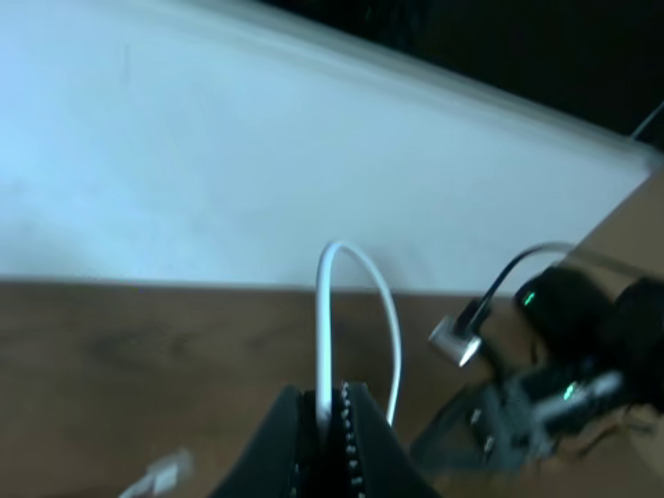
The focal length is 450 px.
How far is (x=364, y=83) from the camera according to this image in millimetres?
509

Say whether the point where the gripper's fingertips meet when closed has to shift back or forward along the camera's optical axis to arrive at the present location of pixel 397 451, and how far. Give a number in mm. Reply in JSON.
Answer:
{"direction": "back", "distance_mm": 29}

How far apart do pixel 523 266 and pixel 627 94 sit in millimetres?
363

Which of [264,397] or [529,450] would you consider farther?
[264,397]

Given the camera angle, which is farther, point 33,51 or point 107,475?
point 107,475

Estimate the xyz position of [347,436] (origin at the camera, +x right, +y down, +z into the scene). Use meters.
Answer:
(0.003, 0.031, 0.074)

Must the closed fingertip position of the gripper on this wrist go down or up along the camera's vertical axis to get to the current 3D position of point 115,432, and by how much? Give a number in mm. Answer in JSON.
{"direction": "down", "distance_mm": 161}

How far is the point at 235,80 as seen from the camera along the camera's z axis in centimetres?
45.6

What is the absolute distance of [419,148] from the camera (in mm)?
610

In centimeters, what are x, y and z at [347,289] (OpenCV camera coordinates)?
(2.8, 7.1, 79.3)

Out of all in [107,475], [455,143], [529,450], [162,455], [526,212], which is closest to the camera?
[529,450]

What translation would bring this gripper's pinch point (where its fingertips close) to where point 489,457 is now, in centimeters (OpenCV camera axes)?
(11.9, 12.1, 23.8)

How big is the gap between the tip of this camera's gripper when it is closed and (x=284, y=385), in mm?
533

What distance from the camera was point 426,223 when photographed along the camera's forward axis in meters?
0.730

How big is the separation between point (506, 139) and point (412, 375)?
1.271 ft

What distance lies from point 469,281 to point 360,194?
39.8 cm

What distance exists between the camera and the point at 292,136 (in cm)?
52.7

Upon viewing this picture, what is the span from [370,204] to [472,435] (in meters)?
0.375

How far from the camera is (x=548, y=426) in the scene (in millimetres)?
359

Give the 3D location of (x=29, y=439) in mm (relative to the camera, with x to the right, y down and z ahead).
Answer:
(-297, 187, 432)

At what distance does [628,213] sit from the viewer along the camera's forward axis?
2.848 ft

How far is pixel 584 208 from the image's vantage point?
860mm

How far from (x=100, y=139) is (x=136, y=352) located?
0.838ft

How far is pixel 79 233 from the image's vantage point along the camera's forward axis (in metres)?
0.522

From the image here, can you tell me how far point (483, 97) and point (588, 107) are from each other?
10.82 inches

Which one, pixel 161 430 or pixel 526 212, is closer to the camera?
pixel 161 430

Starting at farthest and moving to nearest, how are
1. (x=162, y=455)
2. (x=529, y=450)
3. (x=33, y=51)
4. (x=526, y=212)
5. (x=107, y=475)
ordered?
(x=526, y=212) > (x=162, y=455) > (x=107, y=475) > (x=33, y=51) > (x=529, y=450)
